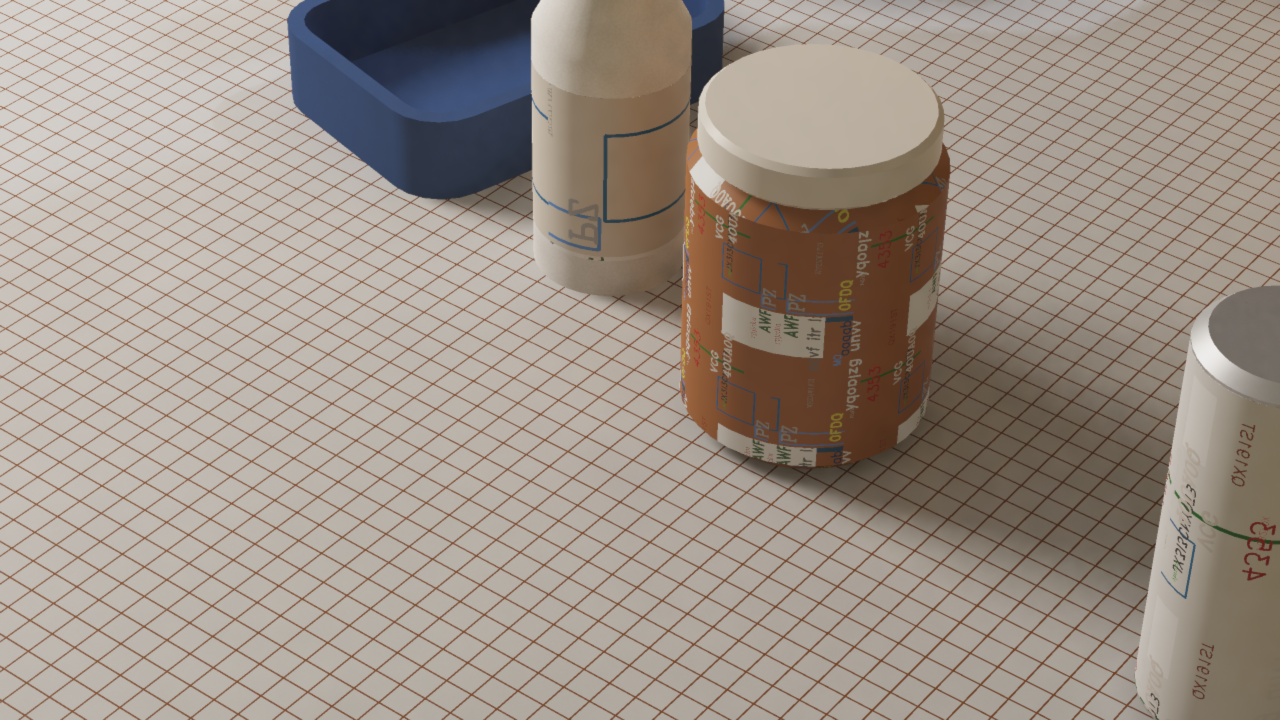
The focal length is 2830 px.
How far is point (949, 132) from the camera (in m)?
1.078
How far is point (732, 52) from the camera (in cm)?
112.3
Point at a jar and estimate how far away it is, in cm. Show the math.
Location: (812, 254)
Endpoints: (807, 468), (822, 44)
Span in the image = √((822 − 807)² + (468 − 44)²) = 424 px
Physical span ≈ 13.5 cm
Distance from the camera = focal length × physical span ÷ span in the image = 2830 × 13.5 ÷ 424 = 90.1 cm
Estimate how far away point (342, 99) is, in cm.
105.1
